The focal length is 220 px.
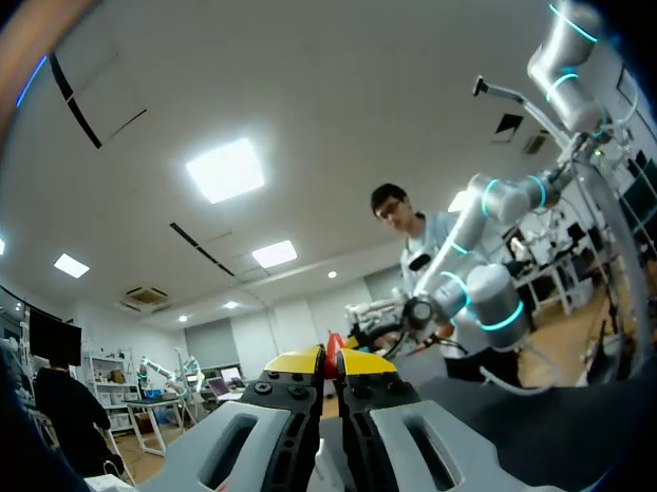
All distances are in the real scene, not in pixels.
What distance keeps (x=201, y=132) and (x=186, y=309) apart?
12.871 feet

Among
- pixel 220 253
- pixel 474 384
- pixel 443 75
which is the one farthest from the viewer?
pixel 220 253

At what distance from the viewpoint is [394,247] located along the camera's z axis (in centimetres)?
468.5

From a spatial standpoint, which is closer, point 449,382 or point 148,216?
point 449,382

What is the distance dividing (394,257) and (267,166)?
3946 mm

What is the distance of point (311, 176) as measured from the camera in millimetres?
2306

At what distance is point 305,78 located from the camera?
52.23 inches

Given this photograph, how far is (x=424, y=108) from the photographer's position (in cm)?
181.4

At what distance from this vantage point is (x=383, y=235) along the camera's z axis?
4.19 meters

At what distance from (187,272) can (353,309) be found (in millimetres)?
2598

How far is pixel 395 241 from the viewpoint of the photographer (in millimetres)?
4532

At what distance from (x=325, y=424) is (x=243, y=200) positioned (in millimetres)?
2175

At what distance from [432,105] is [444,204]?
241.7 centimetres

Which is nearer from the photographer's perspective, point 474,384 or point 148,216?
point 474,384

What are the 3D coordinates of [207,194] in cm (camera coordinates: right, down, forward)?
(-114.5, -49.1, 186.5)

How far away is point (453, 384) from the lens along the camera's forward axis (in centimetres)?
51.0

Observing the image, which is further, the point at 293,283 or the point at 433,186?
the point at 293,283

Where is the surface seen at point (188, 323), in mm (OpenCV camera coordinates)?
(-3617, 1964, 4702)

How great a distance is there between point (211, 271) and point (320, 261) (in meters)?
1.98

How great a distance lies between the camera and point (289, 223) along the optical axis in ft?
9.48

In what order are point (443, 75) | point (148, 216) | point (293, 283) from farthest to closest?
point (293, 283) > point (148, 216) > point (443, 75)

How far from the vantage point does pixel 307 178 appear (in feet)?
7.58

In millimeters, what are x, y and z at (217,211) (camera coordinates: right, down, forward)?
(-1217, -380, 2217)
